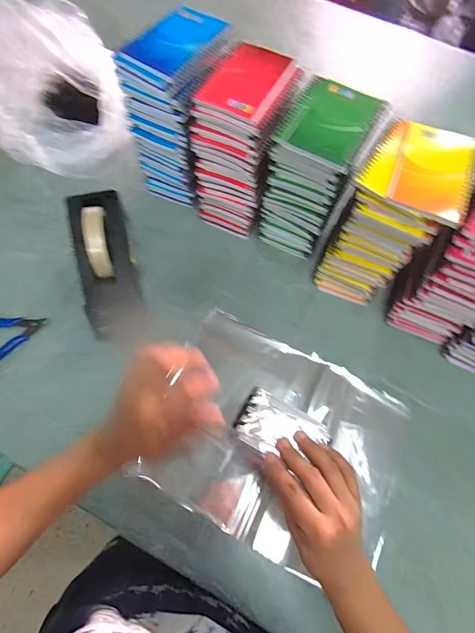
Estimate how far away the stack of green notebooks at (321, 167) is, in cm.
49.2
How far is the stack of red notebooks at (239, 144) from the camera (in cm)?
50.7
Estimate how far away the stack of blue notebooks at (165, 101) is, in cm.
52.7
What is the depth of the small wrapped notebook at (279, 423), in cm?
33.8
